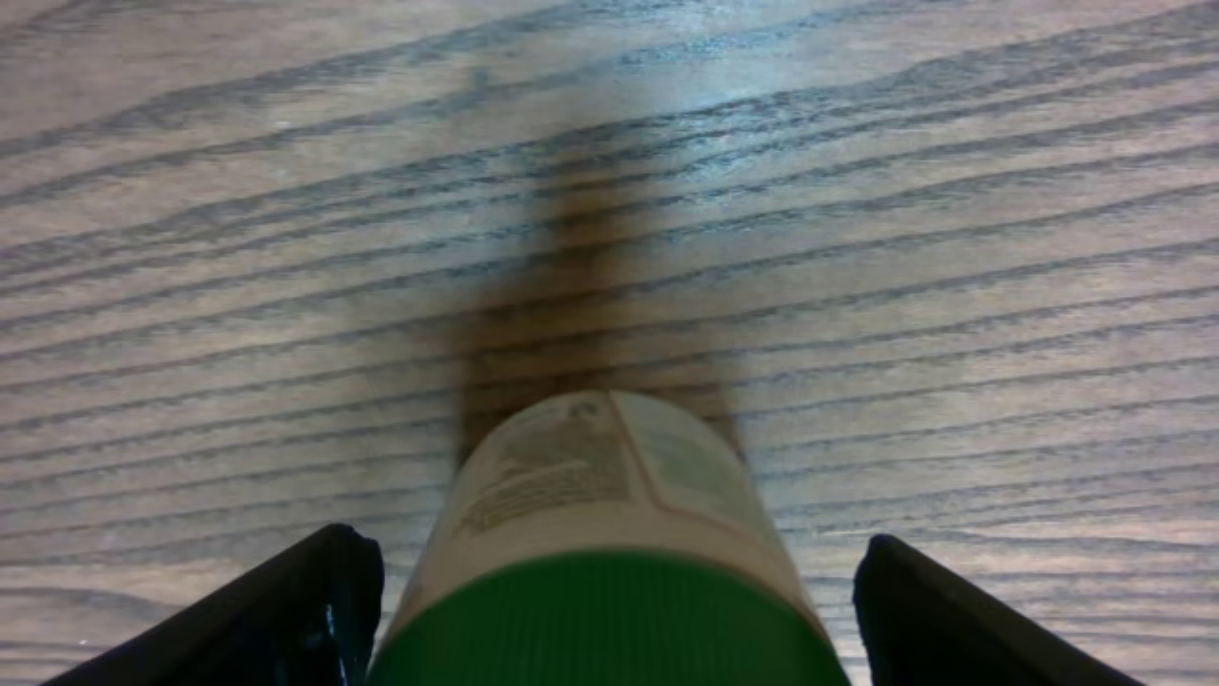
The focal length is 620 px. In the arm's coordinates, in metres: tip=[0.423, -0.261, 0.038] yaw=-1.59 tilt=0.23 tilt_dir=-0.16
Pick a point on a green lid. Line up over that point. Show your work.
Green lid: pixel (591, 618)
Going straight down, the gripper lands at: (601, 454)
Gap right in the image ≈ -0.003 m
Gap up in the image ≈ 0.008 m (measured in the arm's xy plane; from this camera angle, the point appears below the landing spot)
Image right, in the arm's axes = (cos(yaw), sin(yaw)) = (cos(-1.59), sin(-1.59)) = (-0.019, -1.000)
Image up, in the arm's axes = (-sin(yaw), cos(yaw)) = (1.000, -0.019)
Move = gap right × image right + gap up × image up = -0.003 × (-0.019, -1.000) + 0.008 × (1.000, -0.019) = (0.008, 0.003) m
Target = tip + move = (0.423, -0.261) + (0.008, 0.003) = (0.431, -0.258) m
Length of the move = √(0.008² + 0.003²) = 0.009 m
Lined up before the move (within 0.02 m)? 0.009 < 0.02, so yes
